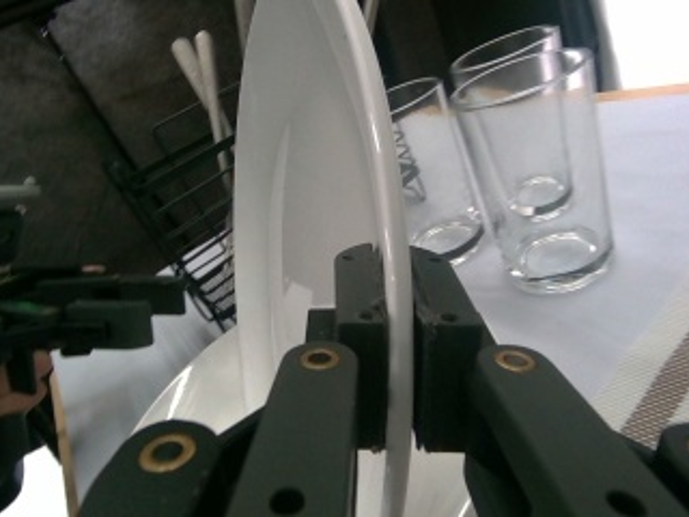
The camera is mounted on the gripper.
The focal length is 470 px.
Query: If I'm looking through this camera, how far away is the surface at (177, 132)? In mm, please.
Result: 1182 mm
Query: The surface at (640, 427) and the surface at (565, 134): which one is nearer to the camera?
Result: the surface at (640, 427)
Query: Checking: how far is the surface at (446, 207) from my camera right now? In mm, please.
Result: 285 mm
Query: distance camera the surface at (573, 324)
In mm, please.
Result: 224 mm
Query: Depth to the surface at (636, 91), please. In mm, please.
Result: 455 mm
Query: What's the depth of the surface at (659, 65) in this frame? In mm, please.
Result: 1602 mm
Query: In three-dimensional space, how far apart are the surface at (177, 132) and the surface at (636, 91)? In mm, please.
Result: 1027 mm
